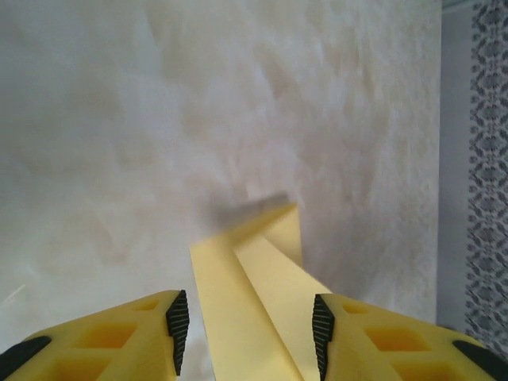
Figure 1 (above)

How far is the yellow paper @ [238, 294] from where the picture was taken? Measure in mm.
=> 200
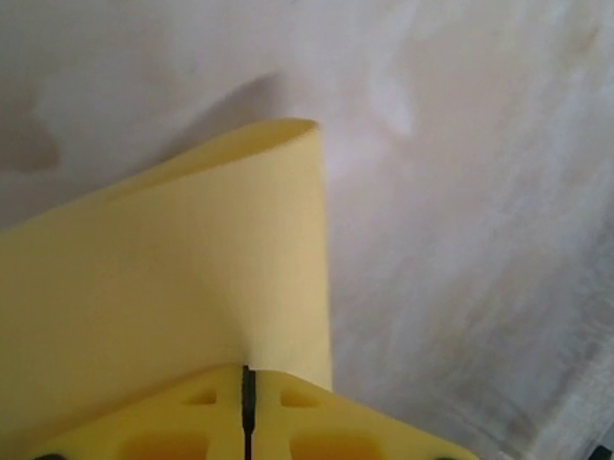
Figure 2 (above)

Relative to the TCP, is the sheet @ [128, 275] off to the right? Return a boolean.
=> false
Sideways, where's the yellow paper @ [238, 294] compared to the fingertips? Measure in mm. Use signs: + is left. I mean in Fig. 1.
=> 8
